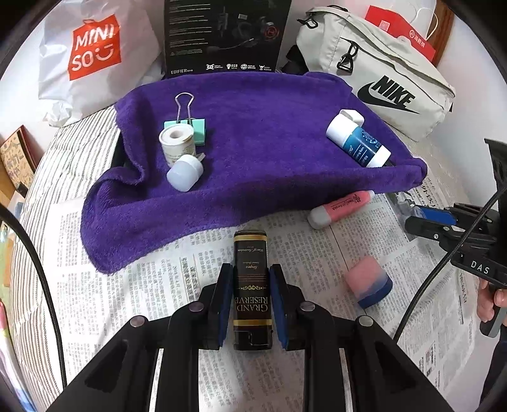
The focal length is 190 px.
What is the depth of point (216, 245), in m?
0.14
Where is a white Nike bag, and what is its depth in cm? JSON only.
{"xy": [380, 79], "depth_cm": 21.9}
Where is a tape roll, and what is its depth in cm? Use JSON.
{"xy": [175, 144], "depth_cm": 13.5}
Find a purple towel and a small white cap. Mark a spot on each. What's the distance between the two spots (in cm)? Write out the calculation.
Purple towel: at (259, 158), depth ≈ 17.6 cm
Small white cap: at (185, 172), depth ≈ 13.6 cm
Offset in the image plane ≈ 6.2 cm
Depth offset = 17.6 − 13.6 = 4.0 cm
Straight-line distance = √(offset in the image plane² + depth offset²) = √(6.2² + 4.0²) = 7.4 cm
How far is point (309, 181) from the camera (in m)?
0.13
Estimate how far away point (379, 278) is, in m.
0.12
